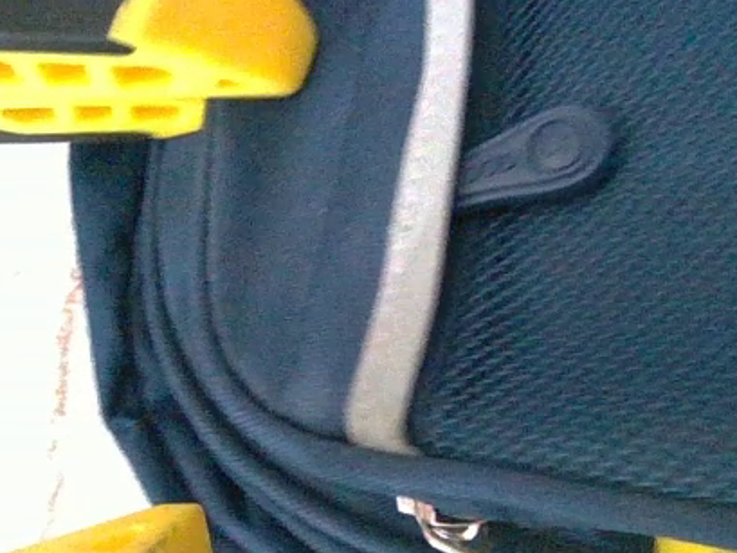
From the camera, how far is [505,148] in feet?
0.34

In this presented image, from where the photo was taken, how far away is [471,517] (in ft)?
0.31

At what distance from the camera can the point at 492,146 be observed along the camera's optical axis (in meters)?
0.10

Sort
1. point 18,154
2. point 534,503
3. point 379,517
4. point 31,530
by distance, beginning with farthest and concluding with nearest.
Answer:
1. point 18,154
2. point 31,530
3. point 379,517
4. point 534,503

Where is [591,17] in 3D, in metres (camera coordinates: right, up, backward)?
(0.034, 0.040, -0.105)

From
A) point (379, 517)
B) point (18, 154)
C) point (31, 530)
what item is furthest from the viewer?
point (18, 154)

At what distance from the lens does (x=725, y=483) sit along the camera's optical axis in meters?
0.07

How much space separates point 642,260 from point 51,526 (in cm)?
22.9

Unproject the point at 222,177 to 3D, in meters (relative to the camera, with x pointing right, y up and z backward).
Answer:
(-0.028, 0.019, -0.138)

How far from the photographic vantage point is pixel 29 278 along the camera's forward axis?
0.989ft

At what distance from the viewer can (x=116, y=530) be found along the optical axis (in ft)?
0.28

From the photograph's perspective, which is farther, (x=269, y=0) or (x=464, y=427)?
(x=269, y=0)

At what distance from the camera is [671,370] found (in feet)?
0.28

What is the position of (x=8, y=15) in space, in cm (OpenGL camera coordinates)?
(-5.3, 3.8, -10.6)

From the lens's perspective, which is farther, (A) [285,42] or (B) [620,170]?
(A) [285,42]

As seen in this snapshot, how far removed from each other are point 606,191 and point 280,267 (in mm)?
61

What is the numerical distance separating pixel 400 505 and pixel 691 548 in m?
0.04

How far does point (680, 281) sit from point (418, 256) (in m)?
0.04

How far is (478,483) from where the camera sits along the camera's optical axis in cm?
9.0

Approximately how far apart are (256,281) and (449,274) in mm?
42

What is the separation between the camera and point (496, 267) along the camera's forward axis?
0.332 ft

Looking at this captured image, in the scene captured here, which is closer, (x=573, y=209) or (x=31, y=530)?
(x=573, y=209)
